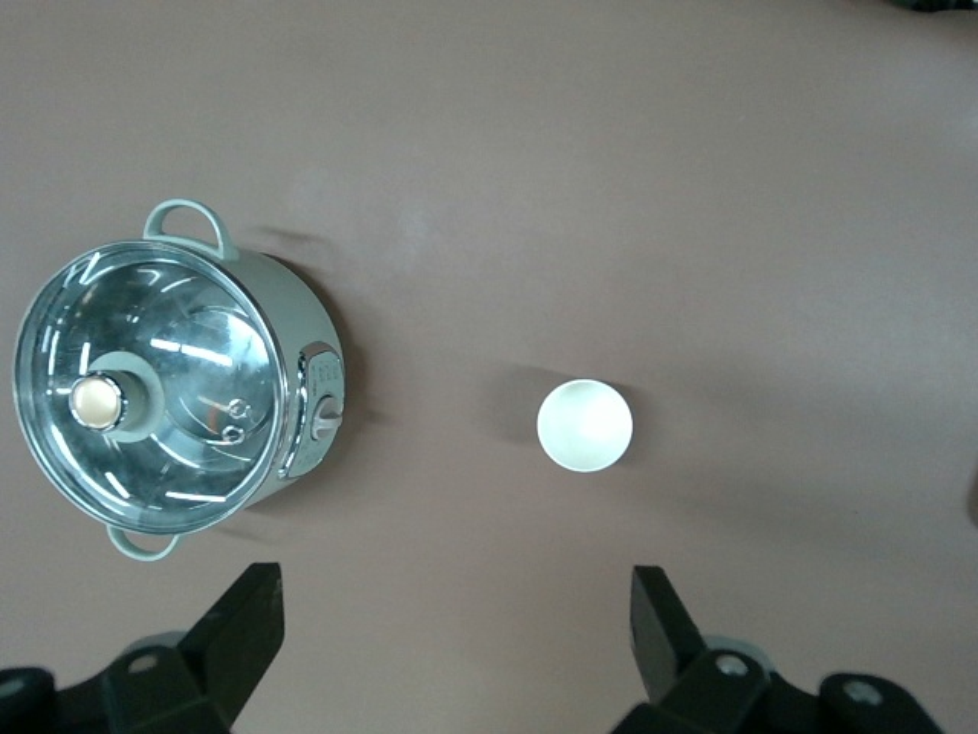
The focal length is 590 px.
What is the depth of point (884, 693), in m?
0.098
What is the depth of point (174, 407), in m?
0.523
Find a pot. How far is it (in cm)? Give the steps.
Pixel: (181, 389)
Edge pixels: (40, 463), (309, 289)
Size in the image = √((309 − 40)² + (463 − 289)²) = 320 px
Actual size ≈ 26.6 cm
Distance = focal length × actual size ÷ size in the image = 590 × 26.6 ÷ 320 = 49.0 cm
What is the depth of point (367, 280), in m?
0.581
